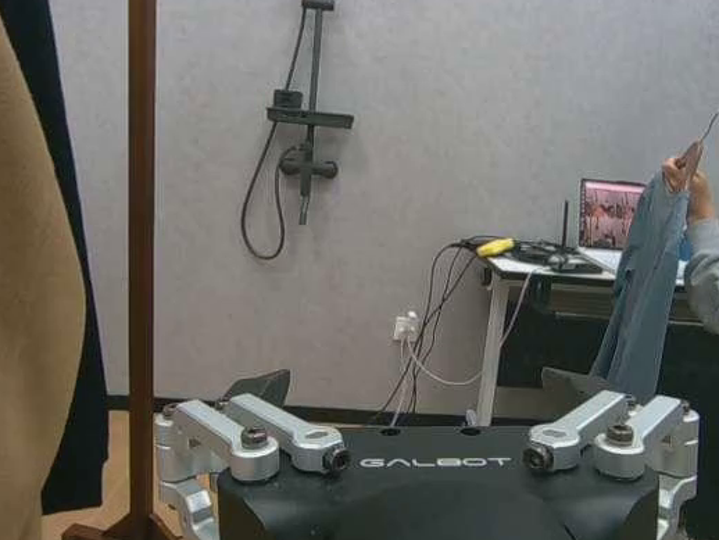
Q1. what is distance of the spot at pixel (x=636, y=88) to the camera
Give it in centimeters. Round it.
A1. 181

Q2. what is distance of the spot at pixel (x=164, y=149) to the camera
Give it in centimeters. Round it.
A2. 186

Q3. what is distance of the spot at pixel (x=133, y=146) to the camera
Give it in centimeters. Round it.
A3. 108

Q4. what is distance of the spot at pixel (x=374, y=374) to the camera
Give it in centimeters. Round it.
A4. 202

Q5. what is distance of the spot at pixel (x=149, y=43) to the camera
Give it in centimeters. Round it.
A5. 104

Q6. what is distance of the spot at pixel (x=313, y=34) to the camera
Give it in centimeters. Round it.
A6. 178

